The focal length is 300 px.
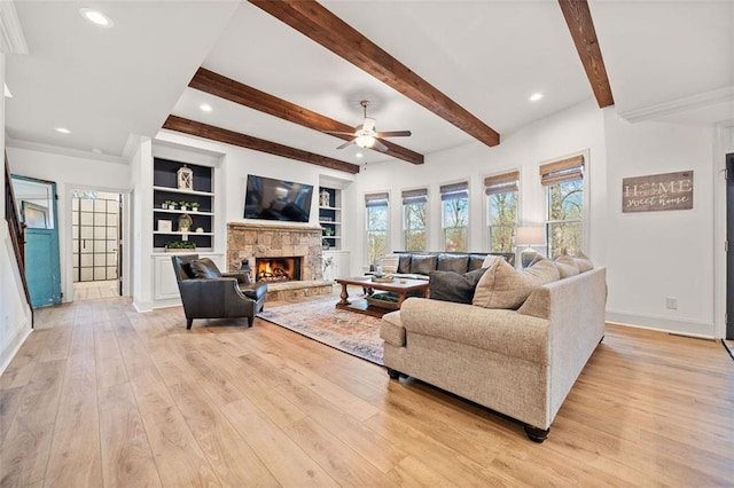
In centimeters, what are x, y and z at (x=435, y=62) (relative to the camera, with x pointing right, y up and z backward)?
(72, 191, -318)

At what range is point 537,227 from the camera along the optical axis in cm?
454

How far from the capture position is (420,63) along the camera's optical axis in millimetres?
3191

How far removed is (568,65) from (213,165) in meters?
5.55

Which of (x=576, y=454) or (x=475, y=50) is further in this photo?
(x=475, y=50)

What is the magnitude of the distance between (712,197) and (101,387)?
583cm

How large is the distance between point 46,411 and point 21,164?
513cm

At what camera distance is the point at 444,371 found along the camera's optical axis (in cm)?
191

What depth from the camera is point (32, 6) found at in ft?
6.67

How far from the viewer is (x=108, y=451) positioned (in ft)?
4.88

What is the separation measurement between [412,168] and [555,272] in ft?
16.6

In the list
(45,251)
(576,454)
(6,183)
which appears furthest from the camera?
(45,251)

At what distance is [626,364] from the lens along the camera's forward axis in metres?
2.54

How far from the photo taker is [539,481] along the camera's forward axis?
4.25 feet

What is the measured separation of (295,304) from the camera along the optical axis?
16.5 ft

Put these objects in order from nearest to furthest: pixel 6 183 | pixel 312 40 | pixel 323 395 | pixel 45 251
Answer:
1. pixel 323 395
2. pixel 312 40
3. pixel 6 183
4. pixel 45 251

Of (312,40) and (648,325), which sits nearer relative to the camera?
(312,40)

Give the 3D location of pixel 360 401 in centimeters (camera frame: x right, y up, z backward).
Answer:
(-4, -102, -195)

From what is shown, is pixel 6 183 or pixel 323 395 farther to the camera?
pixel 6 183

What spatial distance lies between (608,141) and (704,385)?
2934 millimetres

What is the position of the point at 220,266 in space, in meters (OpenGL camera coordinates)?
(-2.60, -0.40, -5.39)

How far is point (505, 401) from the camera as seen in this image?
5.44ft

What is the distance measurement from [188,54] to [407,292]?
335 cm
